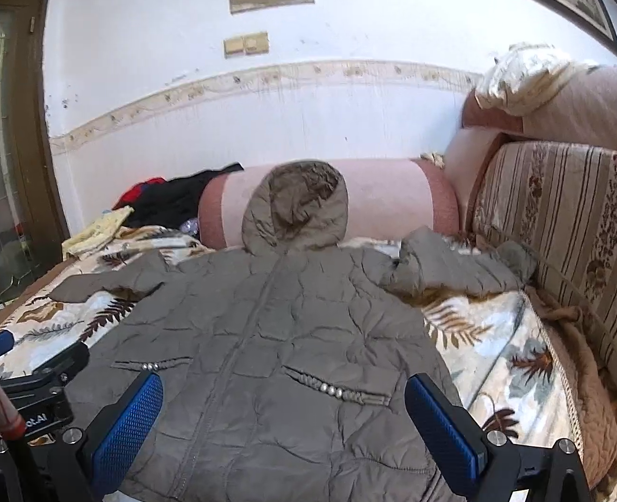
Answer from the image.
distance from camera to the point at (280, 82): 96.7cm
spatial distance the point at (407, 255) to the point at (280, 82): 83.1cm
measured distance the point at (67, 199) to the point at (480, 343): 171.3cm
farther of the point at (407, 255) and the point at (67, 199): the point at (67, 199)
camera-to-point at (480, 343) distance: 38.7cm
